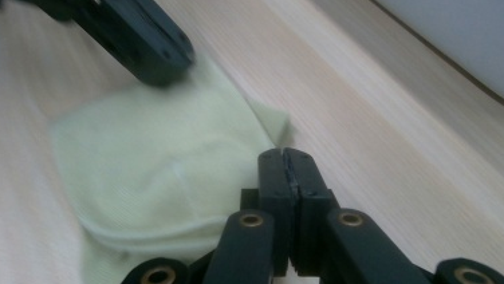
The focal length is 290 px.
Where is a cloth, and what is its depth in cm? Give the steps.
Position in the image: (153, 158)
Edge pixels: (75, 213), (284, 113)
Size in the image = √((284 − 75)² + (213 − 113)²) = 232 px
True size ≈ 10.2 cm
Distance = focal length × true size / size in the image = 290 × 10.2 / 232 = 12.8 cm
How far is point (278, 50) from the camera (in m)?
0.163
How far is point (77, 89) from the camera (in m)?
0.153
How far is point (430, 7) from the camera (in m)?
0.140
